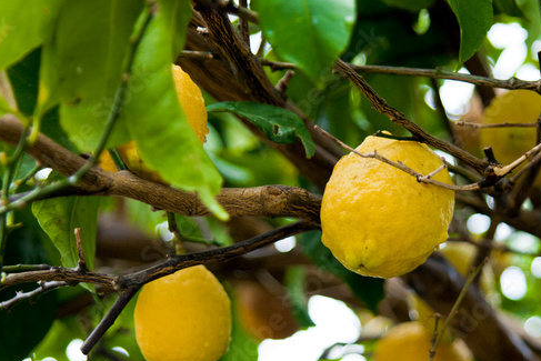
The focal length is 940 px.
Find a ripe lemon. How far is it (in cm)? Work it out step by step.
Location: (386, 209)
Endpoints: (353, 271), (418, 143)
Span in pixels = √((418 − 353)² + (271 − 143)²) = 144 px
Actual span ≈ 7.9 cm
Distance = focal length × actual span ÷ span in pixels = 940 × 7.9 ÷ 144 = 51.6 cm
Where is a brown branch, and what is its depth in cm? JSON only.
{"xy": [148, 271], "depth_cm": 53.5}
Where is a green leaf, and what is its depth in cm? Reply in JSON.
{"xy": [164, 107], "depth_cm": 40.8}
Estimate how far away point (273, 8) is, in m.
0.43
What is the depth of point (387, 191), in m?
0.51
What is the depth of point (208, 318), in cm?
66.9
